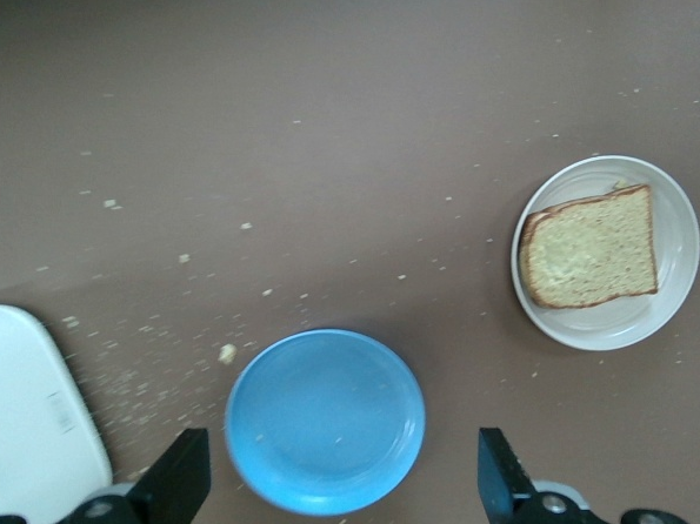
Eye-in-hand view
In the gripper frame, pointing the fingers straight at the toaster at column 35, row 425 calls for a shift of 10.9 inches left and 3.6 inches down.
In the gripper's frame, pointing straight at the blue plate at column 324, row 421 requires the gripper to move down.
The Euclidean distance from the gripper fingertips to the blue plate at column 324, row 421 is 13.0 inches.
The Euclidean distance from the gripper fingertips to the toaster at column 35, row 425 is 14.2 inches.
